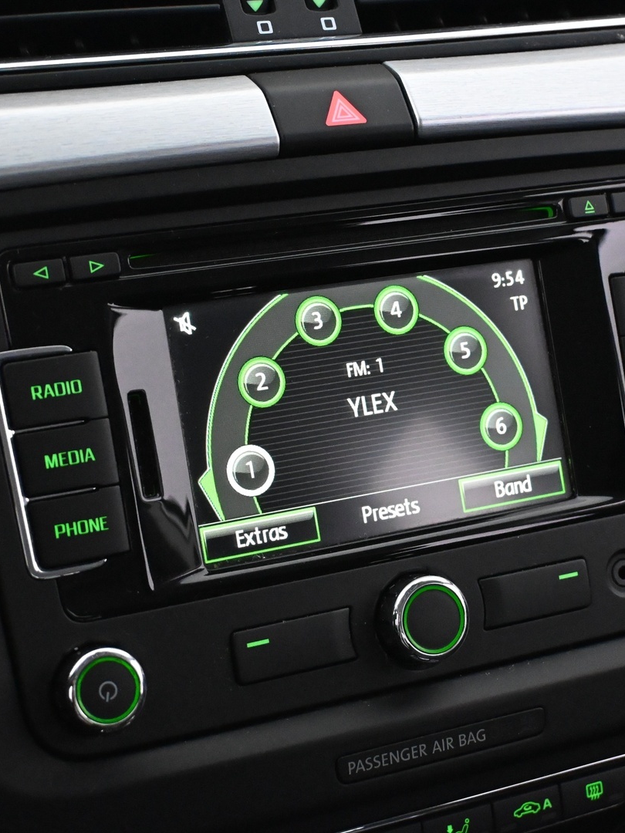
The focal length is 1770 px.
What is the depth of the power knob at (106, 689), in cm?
43.6
